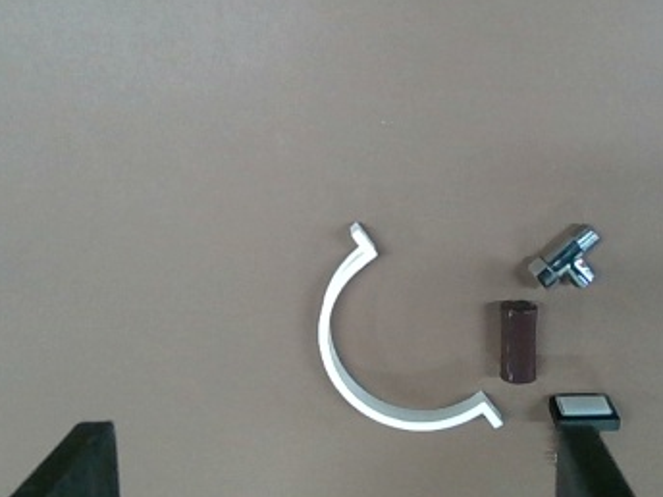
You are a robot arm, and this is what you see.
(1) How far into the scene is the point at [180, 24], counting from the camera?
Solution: around 57.1 centimeters
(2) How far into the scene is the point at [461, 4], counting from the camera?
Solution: around 55.4 centimeters
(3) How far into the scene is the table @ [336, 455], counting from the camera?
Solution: around 64.3 centimeters
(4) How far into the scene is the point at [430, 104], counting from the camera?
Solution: around 57.2 centimeters
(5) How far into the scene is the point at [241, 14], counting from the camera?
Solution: around 56.6 centimeters
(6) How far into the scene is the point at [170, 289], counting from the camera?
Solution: around 62.0 centimeters
